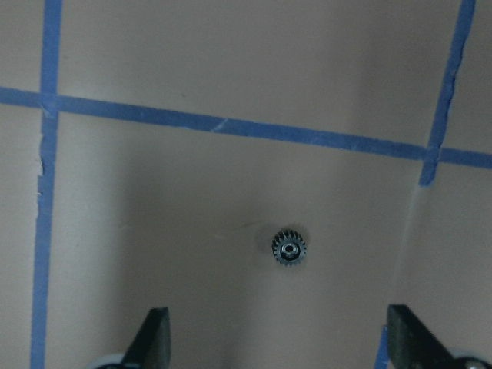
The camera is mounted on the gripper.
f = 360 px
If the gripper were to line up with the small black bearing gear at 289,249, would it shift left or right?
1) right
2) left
1
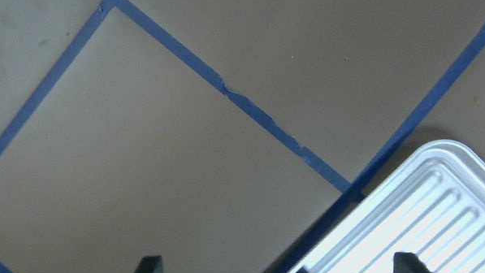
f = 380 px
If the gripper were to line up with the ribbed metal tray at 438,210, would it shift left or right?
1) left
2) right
2
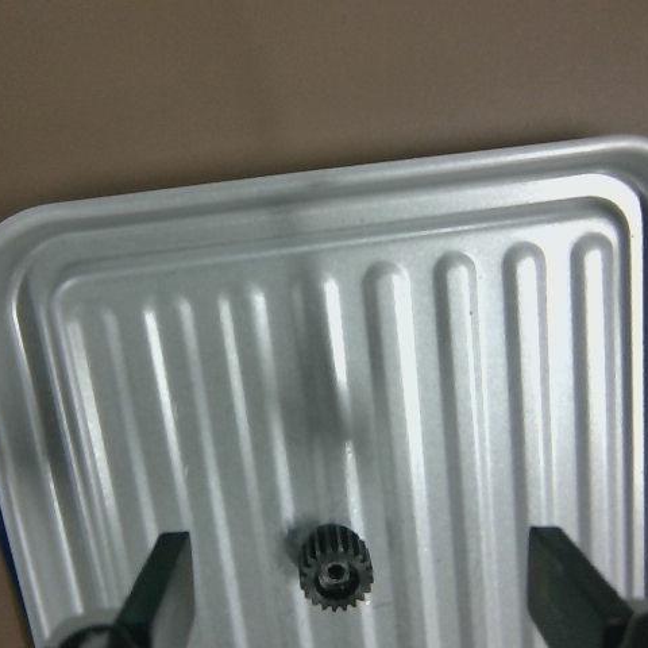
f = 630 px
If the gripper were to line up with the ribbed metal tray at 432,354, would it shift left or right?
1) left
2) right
2
